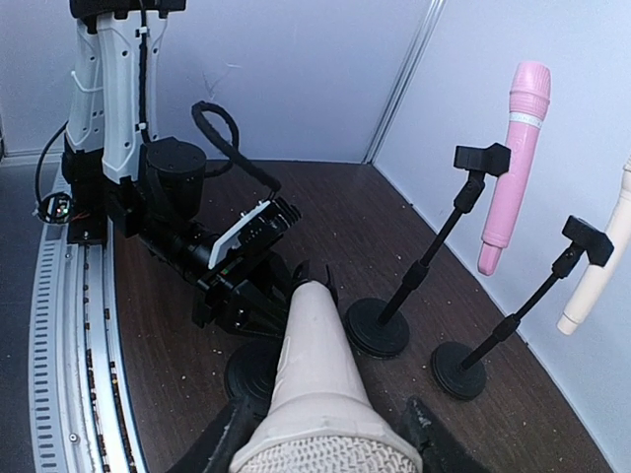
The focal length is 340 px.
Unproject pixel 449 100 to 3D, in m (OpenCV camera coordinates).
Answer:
(0.327, -0.343, 0.765)

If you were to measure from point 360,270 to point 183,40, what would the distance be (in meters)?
0.585

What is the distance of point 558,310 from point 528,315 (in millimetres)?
74

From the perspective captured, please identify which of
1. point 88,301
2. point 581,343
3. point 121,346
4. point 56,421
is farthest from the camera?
point 581,343

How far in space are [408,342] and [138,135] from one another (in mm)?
480

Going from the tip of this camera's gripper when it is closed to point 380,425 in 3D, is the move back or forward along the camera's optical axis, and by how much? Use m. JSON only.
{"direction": "back", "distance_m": 0.021}

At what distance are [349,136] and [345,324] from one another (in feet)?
2.033

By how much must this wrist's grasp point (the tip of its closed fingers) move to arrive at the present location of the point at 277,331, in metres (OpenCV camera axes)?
(-0.041, 0.034, 0.203)

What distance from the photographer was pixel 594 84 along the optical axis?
17.86 inches

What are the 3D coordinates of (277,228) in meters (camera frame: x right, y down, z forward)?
(-0.032, -0.005, 0.250)

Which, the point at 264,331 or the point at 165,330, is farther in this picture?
the point at 165,330

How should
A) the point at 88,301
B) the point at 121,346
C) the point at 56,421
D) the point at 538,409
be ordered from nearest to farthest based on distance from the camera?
the point at 56,421, the point at 121,346, the point at 88,301, the point at 538,409

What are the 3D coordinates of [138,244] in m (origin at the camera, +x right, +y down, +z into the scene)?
(-0.291, 0.017, 0.481)

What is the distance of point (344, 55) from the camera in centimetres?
75.8

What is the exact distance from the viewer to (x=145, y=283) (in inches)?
17.15

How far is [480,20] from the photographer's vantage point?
64.1 cm

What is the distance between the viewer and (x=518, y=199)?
0.300 meters

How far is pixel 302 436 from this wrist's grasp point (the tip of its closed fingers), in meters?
0.026

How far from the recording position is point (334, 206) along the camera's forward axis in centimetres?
74.2

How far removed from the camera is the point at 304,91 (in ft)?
2.572

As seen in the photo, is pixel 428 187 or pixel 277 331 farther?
pixel 428 187

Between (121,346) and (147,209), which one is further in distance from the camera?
(121,346)

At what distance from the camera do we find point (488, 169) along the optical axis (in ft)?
1.054

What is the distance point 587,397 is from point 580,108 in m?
0.588

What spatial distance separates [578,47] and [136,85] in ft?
2.500

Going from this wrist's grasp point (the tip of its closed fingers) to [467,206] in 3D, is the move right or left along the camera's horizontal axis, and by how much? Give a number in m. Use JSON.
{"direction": "right", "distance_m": 0.166}

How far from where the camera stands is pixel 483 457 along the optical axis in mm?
376
